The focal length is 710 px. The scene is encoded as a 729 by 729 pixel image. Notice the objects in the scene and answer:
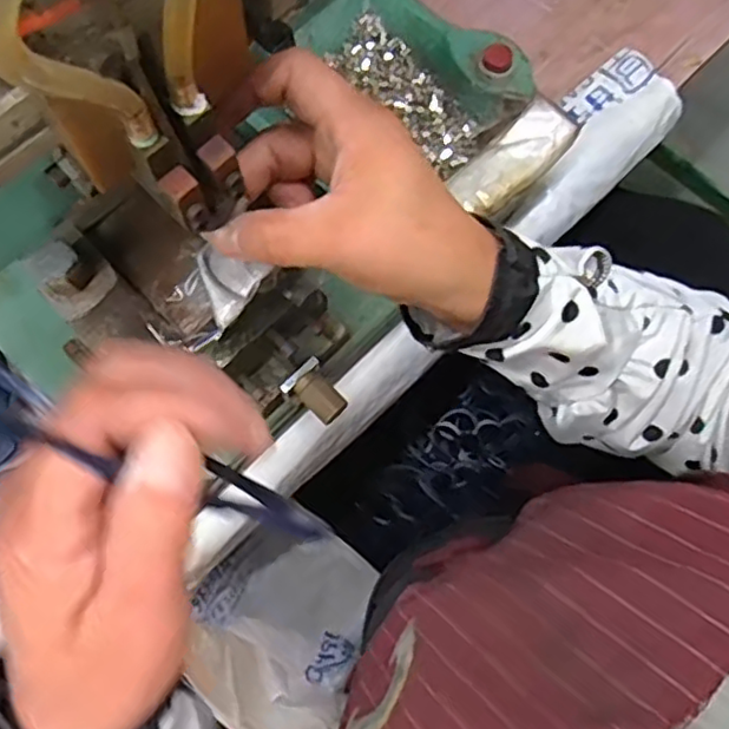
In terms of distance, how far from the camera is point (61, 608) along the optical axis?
0.177 metres

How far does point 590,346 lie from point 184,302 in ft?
0.550

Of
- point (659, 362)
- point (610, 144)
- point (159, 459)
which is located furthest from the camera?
point (610, 144)

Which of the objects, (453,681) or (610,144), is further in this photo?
(610,144)

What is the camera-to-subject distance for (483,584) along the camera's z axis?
33.0 cm

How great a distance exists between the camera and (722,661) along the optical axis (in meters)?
0.245

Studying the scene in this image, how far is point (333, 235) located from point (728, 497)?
185 mm

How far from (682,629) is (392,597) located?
24.0cm

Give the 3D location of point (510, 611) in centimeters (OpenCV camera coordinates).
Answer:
(5.7, 9.7, 30.6)

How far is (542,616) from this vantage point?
295 millimetres

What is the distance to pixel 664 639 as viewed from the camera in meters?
0.261

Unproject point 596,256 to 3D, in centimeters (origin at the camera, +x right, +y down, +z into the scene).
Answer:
(9.7, -4.7, 30.9)

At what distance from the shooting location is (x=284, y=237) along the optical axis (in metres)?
0.258

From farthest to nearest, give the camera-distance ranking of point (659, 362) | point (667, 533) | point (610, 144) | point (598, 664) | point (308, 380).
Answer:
point (610, 144) > point (308, 380) > point (659, 362) > point (667, 533) > point (598, 664)

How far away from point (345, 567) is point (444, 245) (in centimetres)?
53.6

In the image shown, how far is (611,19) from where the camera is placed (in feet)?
1.860

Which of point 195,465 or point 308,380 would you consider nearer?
point 195,465

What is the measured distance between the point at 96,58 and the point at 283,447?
318 millimetres

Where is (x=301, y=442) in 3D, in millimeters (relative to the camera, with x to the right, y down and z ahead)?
(-43, 49, 469)

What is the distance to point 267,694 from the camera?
45.0 cm

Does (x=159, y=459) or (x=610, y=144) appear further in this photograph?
(x=610, y=144)

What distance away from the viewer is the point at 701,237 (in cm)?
63.7

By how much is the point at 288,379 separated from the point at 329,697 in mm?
207
